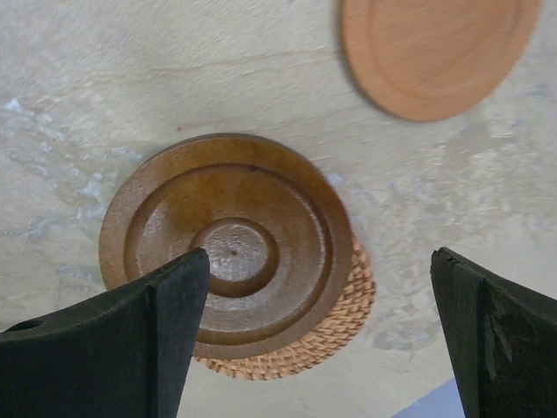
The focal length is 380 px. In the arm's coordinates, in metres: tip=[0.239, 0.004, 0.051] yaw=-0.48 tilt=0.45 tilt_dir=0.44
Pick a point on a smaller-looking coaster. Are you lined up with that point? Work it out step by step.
Smaller-looking coaster: at (299, 356)
Going straight down, the gripper lands at: (304, 221)
Error right in the image ≈ -0.006 m
Error up in the image ≈ -0.086 m
Image right, in the arm's axes = (cos(yaw), sin(yaw)) = (cos(-0.48), sin(-0.48)) = (0.887, -0.462)
Image up, in the arm's axes = (-sin(yaw), cos(yaw)) = (0.462, 0.887)
Move = error right × image right + error up × image up = -0.006 × (0.887, -0.462) + (-0.086) × (0.462, 0.887) = (-0.045, -0.074) m
Target = tip + move = (0.239, 0.004) + (-0.045, -0.074) = (0.194, -0.070) m
Distance to move = √((-0.045)² + (-0.074)²) = 0.087 m
Lined up (within 0.02 m)? 0.087 ≥ 0.02, so no
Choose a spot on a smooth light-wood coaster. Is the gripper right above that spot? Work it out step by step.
Smooth light-wood coaster: at (432, 50)
Going straight down, the gripper lands at: (304, 221)
Error right in the image ≈ 0.062 m
Error up in the image ≈ 0.067 m
Image right, in the arm's axes = (cos(yaw), sin(yaw)) = (cos(-0.48), sin(-0.48)) = (0.887, -0.462)
Image up, in the arm's axes = (-sin(yaw), cos(yaw)) = (0.462, 0.887)
Move = error right × image right + error up × image up = 0.062 × (0.887, -0.462) + 0.067 × (0.462, 0.887) = (0.086, 0.031) m
Target = tip + move = (0.239, 0.004) + (0.086, 0.031) = (0.325, 0.035) m
Distance to move = √(0.086² + 0.031²) = 0.091 m
Lined up (within 0.02 m)? 0.091 ≥ 0.02, so no
